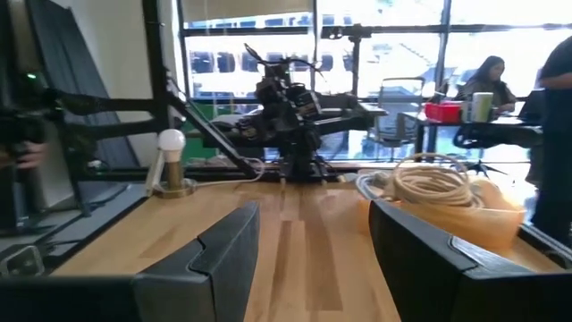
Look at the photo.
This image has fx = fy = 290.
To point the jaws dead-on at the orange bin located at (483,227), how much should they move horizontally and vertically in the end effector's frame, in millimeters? Move 285 mm right and 196 mm down.
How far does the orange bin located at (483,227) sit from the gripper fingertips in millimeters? 448 mm from the fingertips.
